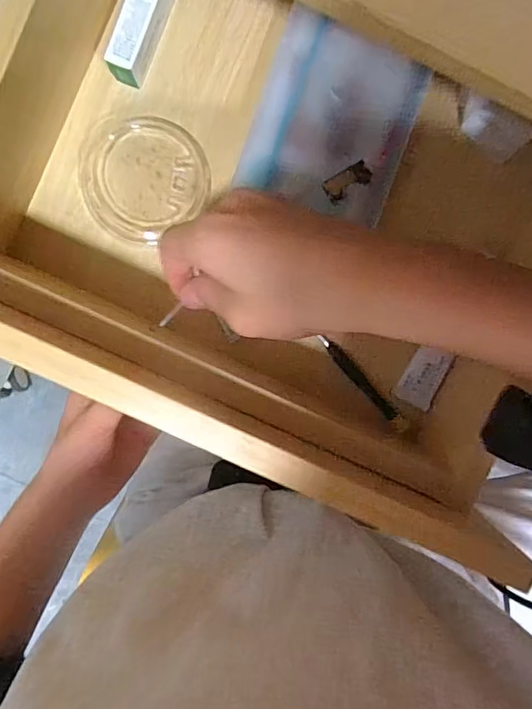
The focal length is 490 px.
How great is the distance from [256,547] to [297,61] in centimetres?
33.7

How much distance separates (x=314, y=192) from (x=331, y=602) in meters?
0.26

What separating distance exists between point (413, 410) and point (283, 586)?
0.15 meters

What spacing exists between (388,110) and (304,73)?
6.3 cm

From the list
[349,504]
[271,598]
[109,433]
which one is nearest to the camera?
[349,504]

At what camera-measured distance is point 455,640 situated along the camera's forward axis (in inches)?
9.82

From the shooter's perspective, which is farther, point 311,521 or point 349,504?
point 311,521

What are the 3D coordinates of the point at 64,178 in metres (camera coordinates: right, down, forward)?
(-0.143, -0.125, 0.351)

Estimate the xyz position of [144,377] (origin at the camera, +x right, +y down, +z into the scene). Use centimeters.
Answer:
(-7.3, 1.4, 29.7)

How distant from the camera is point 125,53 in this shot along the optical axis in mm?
316

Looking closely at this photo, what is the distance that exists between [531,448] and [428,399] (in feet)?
0.42

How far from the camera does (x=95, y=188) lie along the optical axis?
35.2 centimetres

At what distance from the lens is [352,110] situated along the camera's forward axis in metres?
0.34

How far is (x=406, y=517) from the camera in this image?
0.25 m

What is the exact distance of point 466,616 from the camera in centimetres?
26.9

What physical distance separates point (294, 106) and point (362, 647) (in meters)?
0.33

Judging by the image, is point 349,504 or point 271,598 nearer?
point 349,504

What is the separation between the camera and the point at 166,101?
13.68 inches

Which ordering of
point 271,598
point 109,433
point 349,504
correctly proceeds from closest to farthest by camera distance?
point 349,504 → point 271,598 → point 109,433

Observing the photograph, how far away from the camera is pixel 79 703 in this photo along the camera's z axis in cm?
21.8

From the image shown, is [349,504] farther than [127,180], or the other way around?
[127,180]

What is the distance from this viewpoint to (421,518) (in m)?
0.25

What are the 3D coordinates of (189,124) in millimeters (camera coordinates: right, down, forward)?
(-54, -162, 349)
